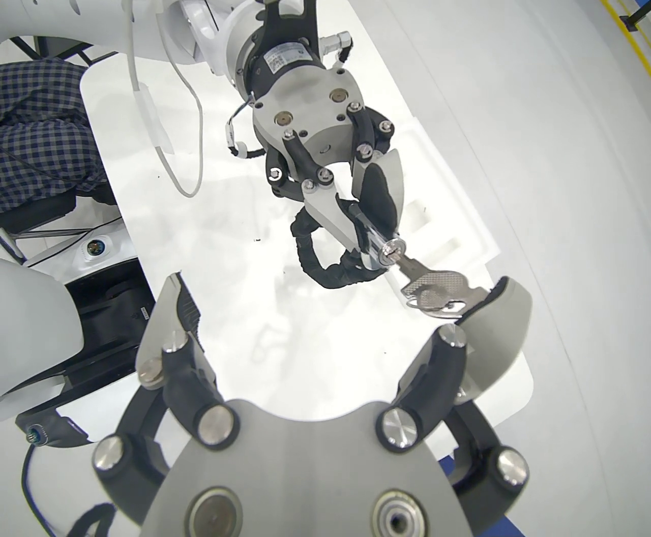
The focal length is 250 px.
The estimated depth of point column 108, row 230 from the camera is 676 mm.
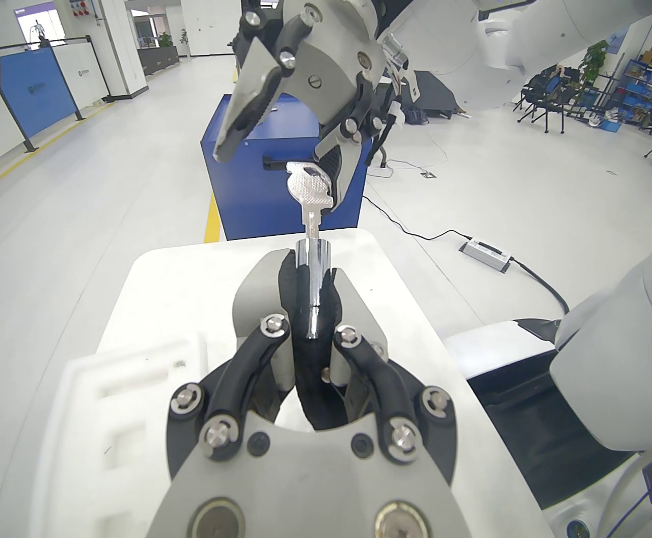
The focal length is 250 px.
The estimated depth of point column 255, row 21 from the camera is 113 mm.
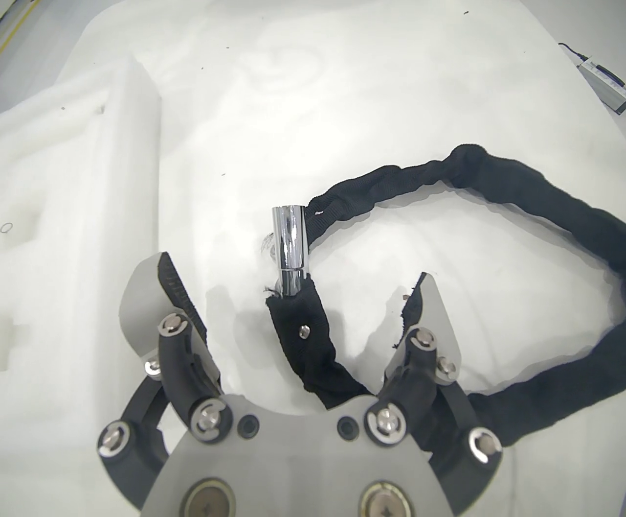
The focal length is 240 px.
The estimated depth of point column 303, row 5 from the camera is 257 mm.
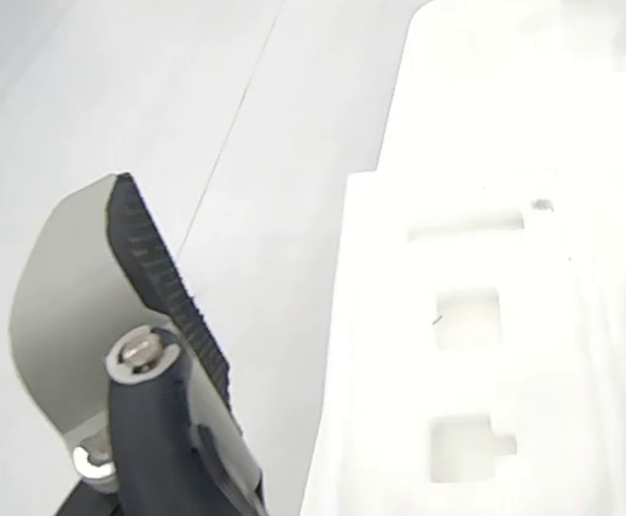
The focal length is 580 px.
The estimated depth of point column 9, row 16 from the camera is 2332 mm.
